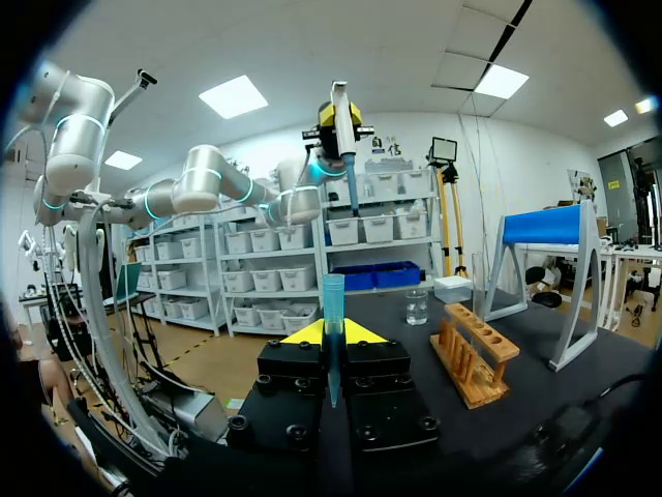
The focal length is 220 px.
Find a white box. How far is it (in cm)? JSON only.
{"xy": [343, 230], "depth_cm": 197.6}
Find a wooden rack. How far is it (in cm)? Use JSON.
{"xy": [481, 385], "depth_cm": 21.4}
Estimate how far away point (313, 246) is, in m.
2.207
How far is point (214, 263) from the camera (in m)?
2.621
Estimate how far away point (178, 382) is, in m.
0.647
